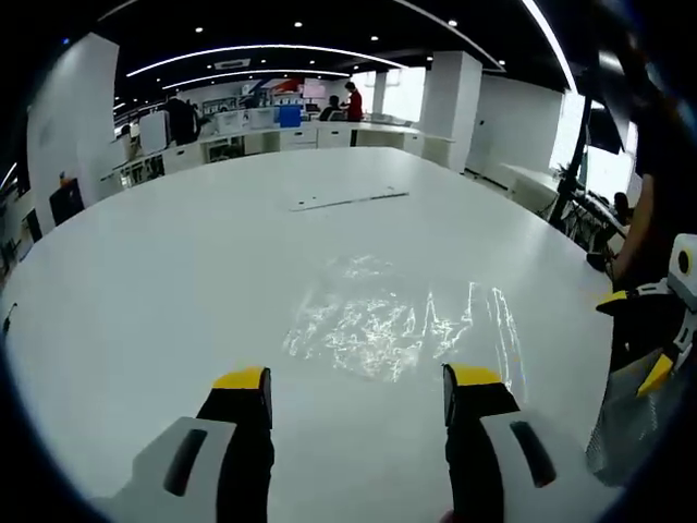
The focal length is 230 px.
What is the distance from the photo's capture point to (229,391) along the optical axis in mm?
74

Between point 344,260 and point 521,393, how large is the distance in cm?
27.2

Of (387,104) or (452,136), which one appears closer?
(452,136)

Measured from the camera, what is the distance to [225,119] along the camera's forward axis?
1469mm

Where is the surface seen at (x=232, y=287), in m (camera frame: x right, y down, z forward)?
(-0.146, 0.031, 0.249)

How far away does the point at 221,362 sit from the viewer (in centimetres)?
17.2

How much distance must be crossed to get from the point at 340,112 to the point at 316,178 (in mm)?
3627

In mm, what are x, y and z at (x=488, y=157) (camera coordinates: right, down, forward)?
(2642, -2034, 3620)

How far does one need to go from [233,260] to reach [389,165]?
671 mm

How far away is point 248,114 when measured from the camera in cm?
167.3

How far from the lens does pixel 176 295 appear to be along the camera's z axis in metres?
0.223

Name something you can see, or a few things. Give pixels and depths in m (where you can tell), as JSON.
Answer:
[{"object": "thin pale strip", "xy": [347, 202], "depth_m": 0.466}, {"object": "clear plastic zip bag", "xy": [398, 320]}, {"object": "white table", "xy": [163, 272], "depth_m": 0.249}]

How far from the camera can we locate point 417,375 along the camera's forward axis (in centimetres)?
18.3

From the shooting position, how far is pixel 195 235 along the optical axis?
0.328 m

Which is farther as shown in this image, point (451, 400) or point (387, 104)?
point (387, 104)

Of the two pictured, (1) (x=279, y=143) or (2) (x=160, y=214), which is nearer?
(2) (x=160, y=214)

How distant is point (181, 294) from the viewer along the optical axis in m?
0.225

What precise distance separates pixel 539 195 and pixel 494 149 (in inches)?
101.44
